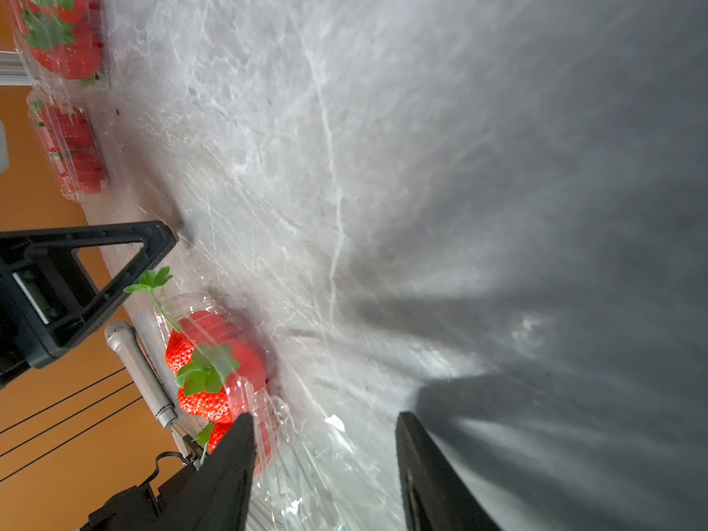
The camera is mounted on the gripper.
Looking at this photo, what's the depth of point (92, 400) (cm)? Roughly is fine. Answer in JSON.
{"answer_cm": 58}
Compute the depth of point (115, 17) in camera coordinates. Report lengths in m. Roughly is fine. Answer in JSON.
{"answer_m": 0.16}
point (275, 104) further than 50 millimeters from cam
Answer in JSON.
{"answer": true}
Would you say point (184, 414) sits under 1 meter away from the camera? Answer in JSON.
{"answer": true}
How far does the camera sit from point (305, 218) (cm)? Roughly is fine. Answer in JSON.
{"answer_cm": 11}
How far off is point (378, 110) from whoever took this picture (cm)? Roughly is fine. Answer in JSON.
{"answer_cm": 7}
